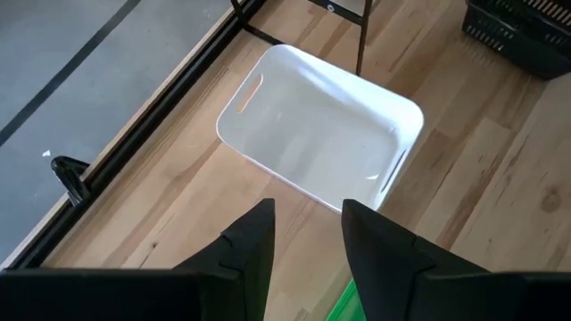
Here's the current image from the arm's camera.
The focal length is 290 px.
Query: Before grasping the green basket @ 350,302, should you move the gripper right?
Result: yes
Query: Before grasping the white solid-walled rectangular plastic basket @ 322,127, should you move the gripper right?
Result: yes
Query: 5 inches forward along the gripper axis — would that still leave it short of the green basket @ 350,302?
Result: yes
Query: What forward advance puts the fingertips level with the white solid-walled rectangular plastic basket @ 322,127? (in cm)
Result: 28.8 centimeters
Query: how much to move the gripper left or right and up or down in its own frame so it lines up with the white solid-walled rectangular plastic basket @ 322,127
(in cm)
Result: right 3.6 centimeters, then down 3.4 centimeters
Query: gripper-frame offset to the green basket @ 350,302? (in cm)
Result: right 6.0 centimeters, then down 20.6 centimeters, then forward 15.7 centimeters
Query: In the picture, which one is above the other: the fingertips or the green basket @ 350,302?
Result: the fingertips
